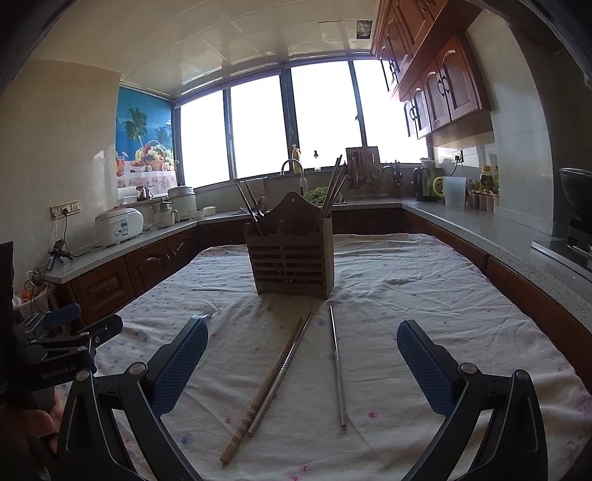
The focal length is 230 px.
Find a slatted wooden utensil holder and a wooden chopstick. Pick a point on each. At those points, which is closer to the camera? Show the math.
Slatted wooden utensil holder: pixel (291, 259), depth ≈ 39.4 cm
Wooden chopstick: pixel (254, 410), depth ≈ 18.1 cm
Depths: 18.1 < 39.4
Answer: wooden chopstick
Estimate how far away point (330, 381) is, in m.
0.213
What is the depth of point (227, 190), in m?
2.072
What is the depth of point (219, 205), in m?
2.121
